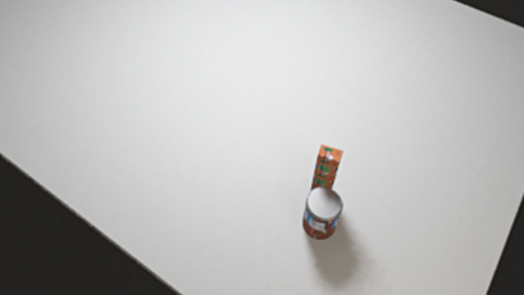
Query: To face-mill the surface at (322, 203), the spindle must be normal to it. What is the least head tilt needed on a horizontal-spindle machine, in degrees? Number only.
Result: 90
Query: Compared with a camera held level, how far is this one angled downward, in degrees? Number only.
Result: 58
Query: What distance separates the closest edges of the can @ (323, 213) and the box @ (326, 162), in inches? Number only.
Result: 0.8
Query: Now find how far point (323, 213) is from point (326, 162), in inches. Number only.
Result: 3.9
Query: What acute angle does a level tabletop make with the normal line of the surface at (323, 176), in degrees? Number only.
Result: 0
